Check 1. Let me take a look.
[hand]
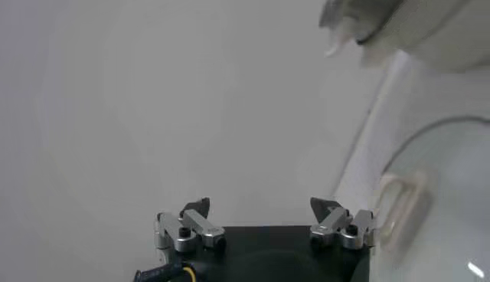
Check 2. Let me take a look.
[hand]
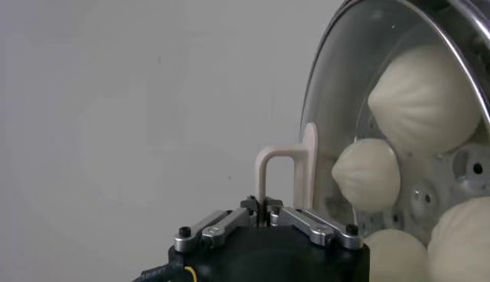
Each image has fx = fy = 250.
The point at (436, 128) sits 6 inches from the camera.
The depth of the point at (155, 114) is 19 inches.
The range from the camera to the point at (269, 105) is 19 inches.
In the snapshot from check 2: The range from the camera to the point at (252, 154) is 20 inches.
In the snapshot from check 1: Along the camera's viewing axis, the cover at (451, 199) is 12 inches out.
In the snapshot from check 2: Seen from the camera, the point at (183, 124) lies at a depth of 19 inches.
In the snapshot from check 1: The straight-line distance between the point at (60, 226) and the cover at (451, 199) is 38 inches.
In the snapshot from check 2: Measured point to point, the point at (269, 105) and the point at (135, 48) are 11 inches apart.
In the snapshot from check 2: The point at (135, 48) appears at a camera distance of 19 inches.
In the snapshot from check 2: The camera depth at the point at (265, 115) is 19 inches.
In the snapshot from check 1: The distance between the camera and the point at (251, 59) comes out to 26 inches.
